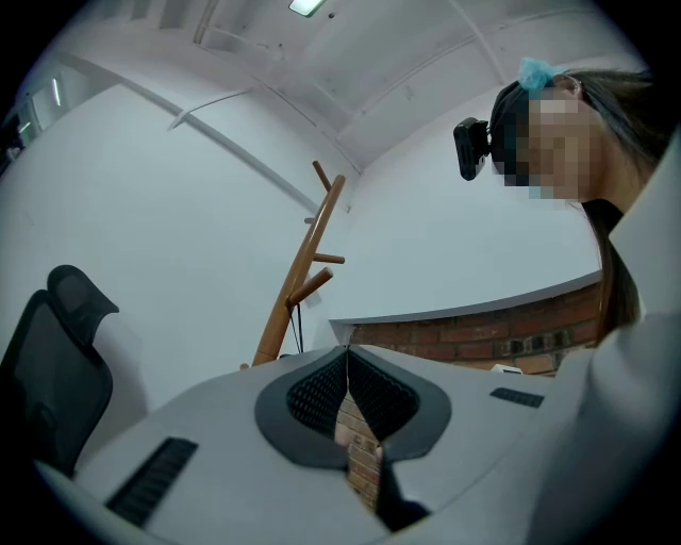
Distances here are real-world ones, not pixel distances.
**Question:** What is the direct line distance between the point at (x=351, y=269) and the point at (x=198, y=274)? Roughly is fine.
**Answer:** 30 in or so.

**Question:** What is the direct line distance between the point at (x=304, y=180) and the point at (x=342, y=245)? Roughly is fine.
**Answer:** 22 in or so.

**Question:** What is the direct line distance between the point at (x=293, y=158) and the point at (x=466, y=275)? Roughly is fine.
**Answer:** 50 in or so.

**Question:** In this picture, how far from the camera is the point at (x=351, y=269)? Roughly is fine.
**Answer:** Maybe 35 in.

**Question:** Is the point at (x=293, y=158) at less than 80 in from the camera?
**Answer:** Yes

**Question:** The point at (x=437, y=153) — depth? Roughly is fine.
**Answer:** 31 in or so.

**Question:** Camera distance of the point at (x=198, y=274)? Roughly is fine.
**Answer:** I'd say 23 in.

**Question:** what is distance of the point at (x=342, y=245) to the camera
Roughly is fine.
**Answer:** The depth is 42 in.

